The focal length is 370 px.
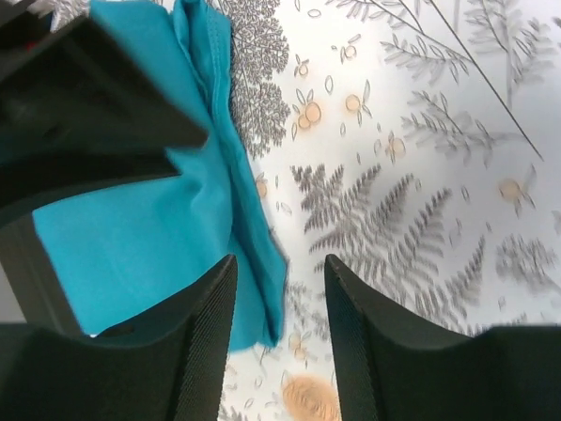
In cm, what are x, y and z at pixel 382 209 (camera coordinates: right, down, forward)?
(5.6, -0.1, 20.2)

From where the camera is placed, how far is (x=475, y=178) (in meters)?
0.18

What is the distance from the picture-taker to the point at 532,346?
1.26 inches

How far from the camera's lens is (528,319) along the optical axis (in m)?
0.18

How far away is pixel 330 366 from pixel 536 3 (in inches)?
8.68

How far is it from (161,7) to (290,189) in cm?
13.3

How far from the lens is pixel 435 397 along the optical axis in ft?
0.15

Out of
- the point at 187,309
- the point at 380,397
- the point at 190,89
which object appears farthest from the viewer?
the point at 190,89

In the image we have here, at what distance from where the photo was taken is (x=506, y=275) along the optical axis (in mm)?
178

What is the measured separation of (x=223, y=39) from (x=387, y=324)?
0.652 ft

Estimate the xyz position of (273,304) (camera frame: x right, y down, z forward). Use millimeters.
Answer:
(-4, 62, 243)

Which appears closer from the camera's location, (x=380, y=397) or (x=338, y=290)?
(x=380, y=397)

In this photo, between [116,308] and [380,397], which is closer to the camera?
[380,397]

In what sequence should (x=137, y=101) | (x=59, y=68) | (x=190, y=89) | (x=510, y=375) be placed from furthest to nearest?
(x=190, y=89)
(x=137, y=101)
(x=59, y=68)
(x=510, y=375)

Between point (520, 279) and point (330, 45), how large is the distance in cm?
15.3

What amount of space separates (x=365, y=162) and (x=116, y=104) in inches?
5.00

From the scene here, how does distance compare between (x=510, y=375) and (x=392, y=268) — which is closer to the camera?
(x=510, y=375)

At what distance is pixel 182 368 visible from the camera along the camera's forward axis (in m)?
0.07

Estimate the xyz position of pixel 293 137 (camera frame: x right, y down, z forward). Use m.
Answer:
(0.008, -0.043, 0.221)

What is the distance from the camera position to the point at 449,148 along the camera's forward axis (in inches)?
7.08

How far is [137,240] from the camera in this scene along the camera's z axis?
26.9 centimetres

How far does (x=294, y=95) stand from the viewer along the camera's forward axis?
21.5 cm

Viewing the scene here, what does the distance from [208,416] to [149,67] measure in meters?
0.18
